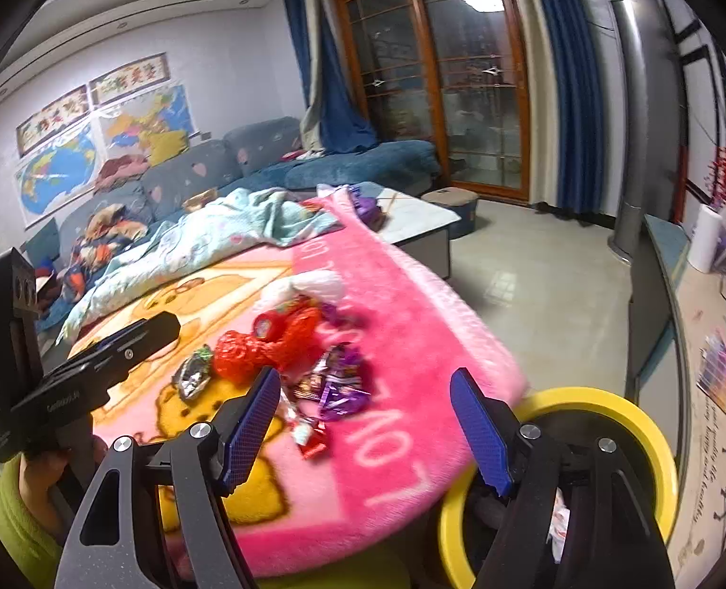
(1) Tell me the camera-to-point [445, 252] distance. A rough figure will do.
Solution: 1.0 m
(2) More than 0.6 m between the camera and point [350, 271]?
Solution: no
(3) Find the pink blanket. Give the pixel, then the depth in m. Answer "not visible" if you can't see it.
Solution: [406, 348], 0.3 m
